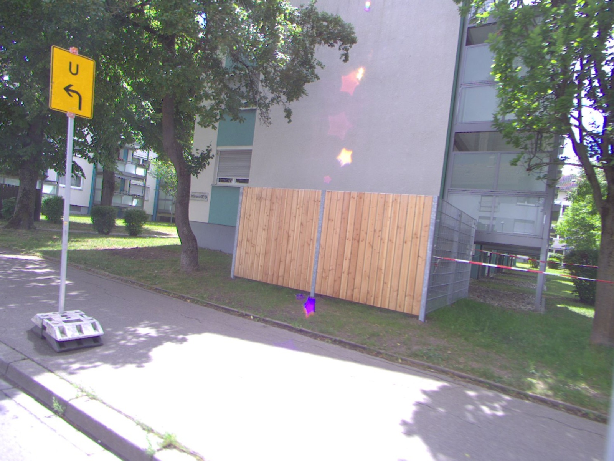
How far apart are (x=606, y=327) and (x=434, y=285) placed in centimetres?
250

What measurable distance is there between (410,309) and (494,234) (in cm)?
443

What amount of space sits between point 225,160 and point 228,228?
2.43 metres

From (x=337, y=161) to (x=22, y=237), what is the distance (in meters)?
10.3

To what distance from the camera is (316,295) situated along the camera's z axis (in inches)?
278

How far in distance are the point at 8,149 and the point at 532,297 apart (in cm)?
1714

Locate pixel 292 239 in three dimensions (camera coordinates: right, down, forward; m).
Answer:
(-0.27, 0.17, 7.42)

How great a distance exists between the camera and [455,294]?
7592 mm

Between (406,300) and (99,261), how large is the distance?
7241mm

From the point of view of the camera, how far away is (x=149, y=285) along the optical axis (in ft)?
23.1

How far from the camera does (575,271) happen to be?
12.1 metres

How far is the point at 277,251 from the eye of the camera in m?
7.63

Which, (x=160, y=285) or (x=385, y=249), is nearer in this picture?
(x=385, y=249)

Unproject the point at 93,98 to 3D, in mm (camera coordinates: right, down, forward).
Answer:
(-2367, -1411, 4283)

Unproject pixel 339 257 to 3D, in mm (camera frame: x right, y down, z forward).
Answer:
(593, 469, 6857)

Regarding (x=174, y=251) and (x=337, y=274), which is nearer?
(x=337, y=274)

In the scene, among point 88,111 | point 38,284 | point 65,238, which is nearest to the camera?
point 88,111

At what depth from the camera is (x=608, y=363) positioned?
15.5ft

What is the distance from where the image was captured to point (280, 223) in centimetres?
762

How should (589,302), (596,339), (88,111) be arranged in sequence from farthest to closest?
1. (589,302)
2. (596,339)
3. (88,111)

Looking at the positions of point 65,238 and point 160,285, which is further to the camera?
point 65,238

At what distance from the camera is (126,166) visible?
32.7 meters

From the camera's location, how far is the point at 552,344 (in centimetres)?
505
